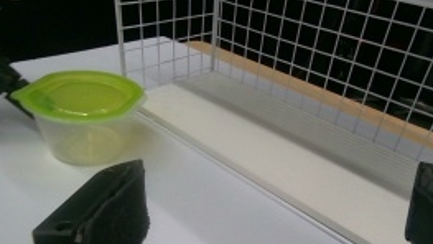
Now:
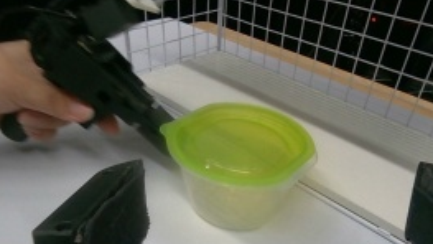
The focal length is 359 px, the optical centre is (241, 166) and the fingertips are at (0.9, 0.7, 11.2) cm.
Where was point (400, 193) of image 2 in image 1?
[389, 218]
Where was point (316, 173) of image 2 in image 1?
[303, 194]
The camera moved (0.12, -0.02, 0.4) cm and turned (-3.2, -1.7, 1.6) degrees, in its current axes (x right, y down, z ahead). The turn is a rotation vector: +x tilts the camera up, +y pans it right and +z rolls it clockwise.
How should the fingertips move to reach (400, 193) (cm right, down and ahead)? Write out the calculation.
Same point in image 1: (389, 218)
Lens distortion: small
Without the rotation = (389, 218) rotated by (3.2, 1.7, -1.6) degrees = (402, 194)
Shift in x = 402 - 400 = 2 px, too small to triangulate
Estimated depth: about 30.3 cm
Right of the camera = (x - centre x) * depth / focal length = (400 - 241) * 30.3 / 359 = 13.4 cm
Down from the camera = (y - centre y) * depth / focal length = (193 - 166) * 30.3 / 359 = 2.3 cm
Offset = (right, down, depth) - fingertips = (13.4, 2.3, 30.3) - (0.9, 0.7, 11.2) = (12.5, 1.6, 19.1) cm
Between the fingers? no
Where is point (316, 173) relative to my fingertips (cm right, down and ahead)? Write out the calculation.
Same point in image 1: (303, 194)
Lens distortion: small
Without the rotation = (303, 194) rotated by (3.2, 1.7, -1.6) degrees = (314, 172)
Shift in x = 314 - 316 = -2 px, too small to triangulate
Estimated depth: about 31.7 cm
Right of the camera = (x - centre x) * depth / focal length = (316 - 241) * 31.7 / 359 = 6.6 cm
Down from the camera = (y - centre y) * depth / focal length = (173 - 166) * 31.7 / 359 = 0.6 cm
Offset = (right, down, depth) - fingertips = (6.6, 0.6, 31.7) - (0.9, 0.7, 11.2) = (5.7, -0.1, 20.5) cm
Between the fingers? no
